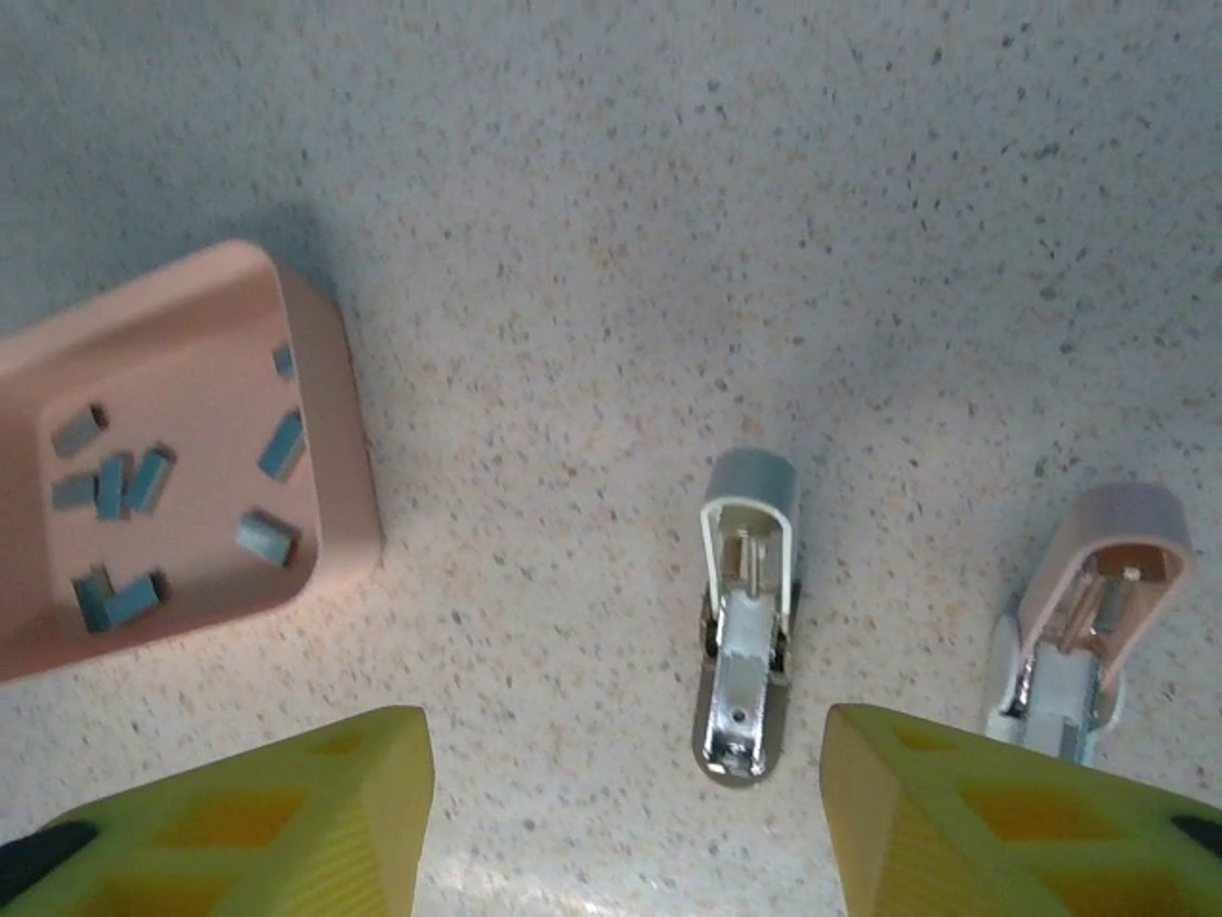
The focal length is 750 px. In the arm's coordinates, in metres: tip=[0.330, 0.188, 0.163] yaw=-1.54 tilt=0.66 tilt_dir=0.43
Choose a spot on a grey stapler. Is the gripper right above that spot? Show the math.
Grey stapler: at (745, 612)
Where the gripper would land: (750, 647)
Offset right in the image ≈ -0.001 m
Offset up in the image ≈ 0.011 m
Image right, in the arm's axes = (cos(yaw), sin(yaw)) = (cos(-1.54), sin(-1.54)) = (0.031, -1.000)
Image up, in the arm's axes = (-sin(yaw), cos(yaw)) = (1.000, 0.031)
Move = offset right · image right + offset up · image up = -0.001 · (0.031, -1.000) + 0.011 · (1.000, 0.031) = (0.011, 0.001) m
New position = tip + move = (0.330, 0.188) + (0.011, 0.001) = (0.341, 0.189) m
Length of the move = √(0.011² + 0.001²) = 0.011 m
Lined up (within 0.02 m)? 0.011 < 0.02, so yes
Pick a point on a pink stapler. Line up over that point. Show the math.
Pink stapler: at (1079, 623)
Where the gripper would land: (750, 647)
Offset right in the image ≈ 0.081 m
Offset up in the image ≈ 0.009 m
Image right, in the arm's axes = (cos(yaw), sin(yaw)) = (cos(-1.54), sin(-1.54)) = (0.031, -1.000)
Image up, in the arm's axes = (-sin(yaw), cos(yaw)) = (1.000, 0.031)
Move = offset right · image right + offset up · image up = 0.081 · (0.031, -1.000) + 0.009 · (1.000, 0.031) = (0.012, -0.081) m
New position = tip + move = (0.330, 0.188) + (0.012, -0.081) = (0.342, 0.107) m
Length of the move = √(0.012² + (-0.081)²) = 0.082 m
Lined up already (within 0.02 m)? 0.082 ≥ 0.02, so no
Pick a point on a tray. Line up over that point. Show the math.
Tray: at (327, 413)
Where the gripper would land: (750, 647)
Offset right in the image ≈ -0.142 m
Offset up in the image ≈ 0.076 m
Image right, in the arm's axes = (cos(yaw), sin(yaw)) = (cos(-1.54), sin(-1.54)) = (0.031, -1.000)
Image up, in the arm's axes = (-sin(yaw), cos(yaw)) = (1.000, 0.031)
Move = offset right · image right + offset up · image up = -0.142 · (0.031, -1.000) + 0.076 · (1.000, 0.031) = (0.072, 0.144) m
New position = tip + move = (0.330, 0.188) + (0.072, 0.144) = (0.402, 0.332) m
Length of the move = √(0.072² + 0.144²) = 0.161 m
Lined up already (within 0.02 m)? 0.161 ≥ 0.02, so no
